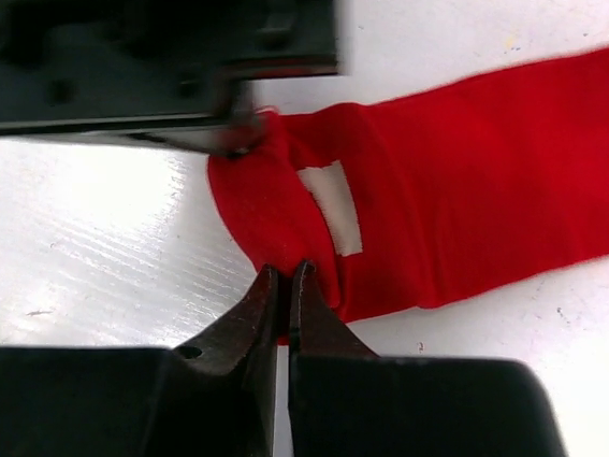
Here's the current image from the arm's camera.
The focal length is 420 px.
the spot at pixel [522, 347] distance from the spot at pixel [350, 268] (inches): 3
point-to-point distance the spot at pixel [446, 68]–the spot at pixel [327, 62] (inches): 5
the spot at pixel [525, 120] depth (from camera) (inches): 6
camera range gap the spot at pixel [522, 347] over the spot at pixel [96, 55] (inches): 4
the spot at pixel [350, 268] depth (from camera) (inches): 6
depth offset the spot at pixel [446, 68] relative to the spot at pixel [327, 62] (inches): 5
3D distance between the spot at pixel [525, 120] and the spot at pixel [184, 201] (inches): 5
